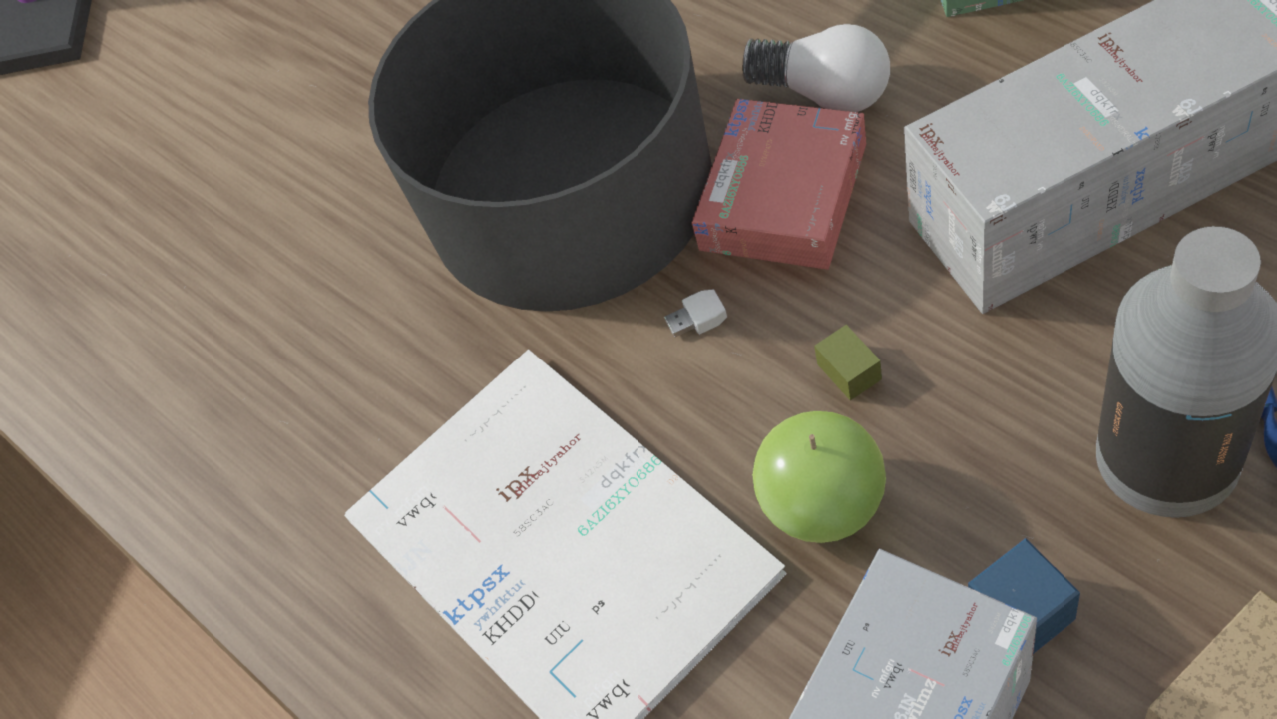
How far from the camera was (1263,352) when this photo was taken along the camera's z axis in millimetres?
560

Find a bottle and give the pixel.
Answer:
(1188,376)

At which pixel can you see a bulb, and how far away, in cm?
(823, 66), 78.0 cm

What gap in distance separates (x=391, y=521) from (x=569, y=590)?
0.101 metres

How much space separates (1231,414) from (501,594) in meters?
0.332

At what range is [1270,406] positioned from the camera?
0.661 meters

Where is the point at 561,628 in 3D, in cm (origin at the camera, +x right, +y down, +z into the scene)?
(-3.6, 12.4, 67.1)

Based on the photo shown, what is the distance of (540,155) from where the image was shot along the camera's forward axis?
835mm

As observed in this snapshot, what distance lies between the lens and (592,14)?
0.813 metres

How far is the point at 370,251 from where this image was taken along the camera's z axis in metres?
0.826

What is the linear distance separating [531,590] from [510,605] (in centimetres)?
1.2

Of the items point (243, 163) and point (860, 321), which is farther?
point (243, 163)

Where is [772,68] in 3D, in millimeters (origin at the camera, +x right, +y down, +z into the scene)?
(74, -161, 803)

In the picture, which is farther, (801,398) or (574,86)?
(574,86)

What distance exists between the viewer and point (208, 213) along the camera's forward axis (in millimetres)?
865

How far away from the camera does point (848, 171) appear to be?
765mm

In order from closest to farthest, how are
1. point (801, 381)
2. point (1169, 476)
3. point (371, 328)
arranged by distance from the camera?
point (1169, 476)
point (801, 381)
point (371, 328)

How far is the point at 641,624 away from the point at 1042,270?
265mm

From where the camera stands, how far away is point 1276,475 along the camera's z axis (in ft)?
2.148
